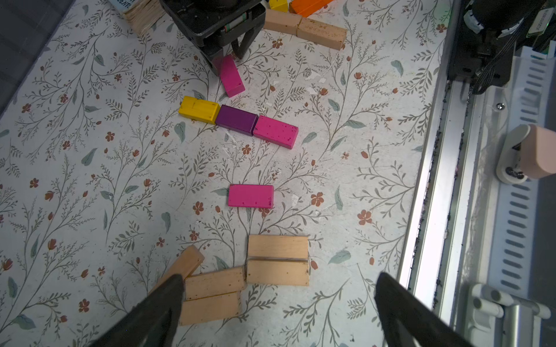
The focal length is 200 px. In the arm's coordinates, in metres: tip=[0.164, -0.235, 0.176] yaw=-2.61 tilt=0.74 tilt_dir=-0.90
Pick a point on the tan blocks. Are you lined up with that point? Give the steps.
Tan blocks: pixel (277, 264)
Spot straight below the gripper: (293, 250)
Error right in the image: about -0.021 m
Error up in the image: about -0.016 m
Image right, in the arm's axes = (cos(yaw), sin(yaw)) = (cos(-2.61), sin(-2.61)) = (-0.862, -0.507)
Image up, in the arm's axes = (-sin(yaw), cos(yaw)) = (0.507, -0.862)
Move = error right * image right + error up * image up = -0.021 * (-0.862, -0.507) + (-0.016) * (0.507, -0.862) = (0.010, 0.024) m
Target = tip + move = (0.164, -0.235) + (0.010, 0.024) = (0.174, -0.211) m
Length of the move = sqrt(0.010^2 + 0.024^2) = 0.026 m
Lined up (within 0.02 m)? 0.026 >= 0.02, so no
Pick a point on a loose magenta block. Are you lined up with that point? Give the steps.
Loose magenta block: pixel (250, 196)
Spot straight below the gripper: (293, 250)
Error right in the image: about -0.055 m
Error up in the image: about 0.062 m
Image right, in the arm's axes = (cos(yaw), sin(yaw)) = (cos(-2.61), sin(-2.61)) = (-0.862, -0.507)
Image up, in the arm's axes = (-sin(yaw), cos(yaw)) = (0.507, -0.862)
Move = error right * image right + error up * image up = -0.055 * (-0.862, -0.507) + 0.062 * (0.507, -0.862) = (0.079, -0.026) m
Target = tip + move = (0.164, -0.235) + (0.079, -0.026) = (0.243, -0.261) m
Length of the move = sqrt(0.079^2 + (-0.026)^2) = 0.083 m
Lined up (within 0.02 m)? 0.083 >= 0.02, so no
